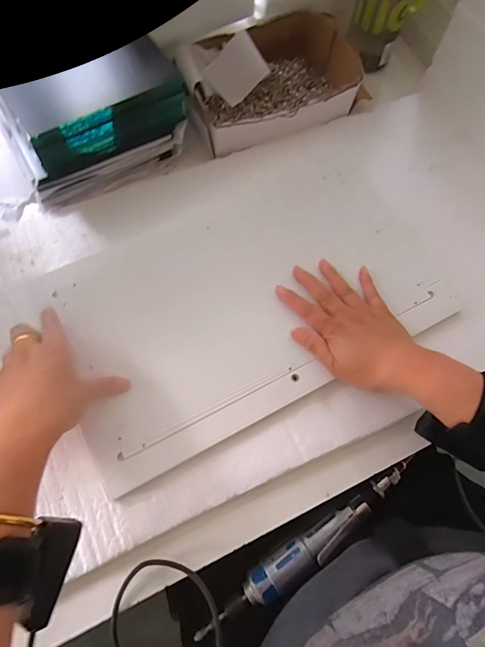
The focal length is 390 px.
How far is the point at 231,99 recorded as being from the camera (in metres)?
0.567

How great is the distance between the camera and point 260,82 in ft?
1.876

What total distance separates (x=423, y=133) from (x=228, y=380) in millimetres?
446

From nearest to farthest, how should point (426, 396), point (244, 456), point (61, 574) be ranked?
point (61, 574) < point (426, 396) < point (244, 456)

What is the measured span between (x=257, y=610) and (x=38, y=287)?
0.417m

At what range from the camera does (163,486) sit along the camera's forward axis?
1.228ft

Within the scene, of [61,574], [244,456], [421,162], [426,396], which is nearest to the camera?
[61,574]

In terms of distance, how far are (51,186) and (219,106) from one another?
262mm

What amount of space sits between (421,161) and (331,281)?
9.45 inches

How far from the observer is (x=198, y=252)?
1.781 ft

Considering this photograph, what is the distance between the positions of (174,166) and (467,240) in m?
0.413

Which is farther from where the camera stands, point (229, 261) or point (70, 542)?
point (229, 261)

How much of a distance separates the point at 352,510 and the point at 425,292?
0.256 m

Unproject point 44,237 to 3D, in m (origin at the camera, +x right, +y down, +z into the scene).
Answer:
(-0.243, -0.106, 0.477)

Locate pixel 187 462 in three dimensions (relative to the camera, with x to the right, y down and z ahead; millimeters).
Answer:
(-54, 136, 380)

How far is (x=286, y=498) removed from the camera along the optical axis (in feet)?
1.294

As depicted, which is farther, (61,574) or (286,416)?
(286,416)

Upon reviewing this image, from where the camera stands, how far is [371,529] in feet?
1.254

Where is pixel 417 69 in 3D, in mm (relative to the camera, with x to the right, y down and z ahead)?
(292, -424, 657)

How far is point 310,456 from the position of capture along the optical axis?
0.392 metres

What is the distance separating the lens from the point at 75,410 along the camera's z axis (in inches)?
12.75

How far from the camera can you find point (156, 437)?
38.1cm

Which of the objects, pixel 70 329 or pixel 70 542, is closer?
pixel 70 542
